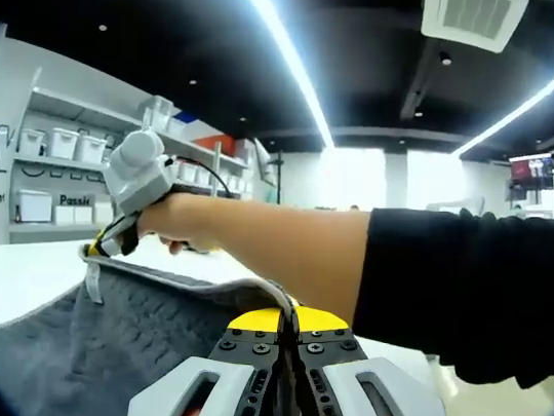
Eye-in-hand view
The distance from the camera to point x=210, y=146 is 4.28 m.
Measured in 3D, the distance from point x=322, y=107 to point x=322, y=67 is 1.21 m.
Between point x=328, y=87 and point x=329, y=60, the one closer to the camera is point x=329, y=60.
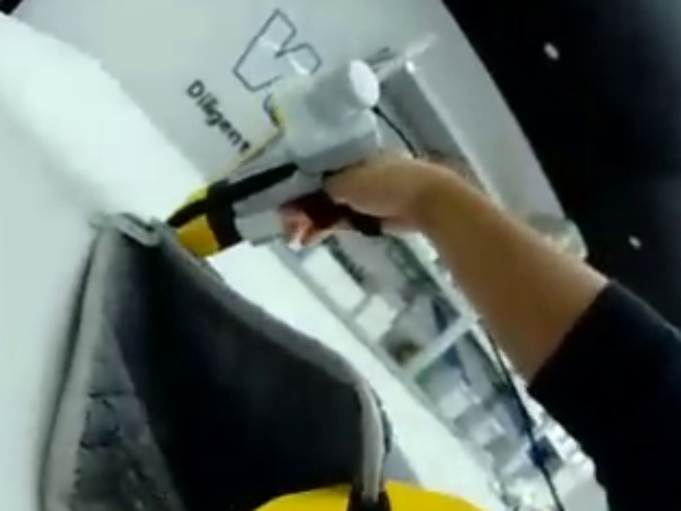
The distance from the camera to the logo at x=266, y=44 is 2.54 m.
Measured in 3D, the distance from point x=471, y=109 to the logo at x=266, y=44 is 1.49 m.
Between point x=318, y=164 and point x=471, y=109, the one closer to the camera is point x=318, y=164.
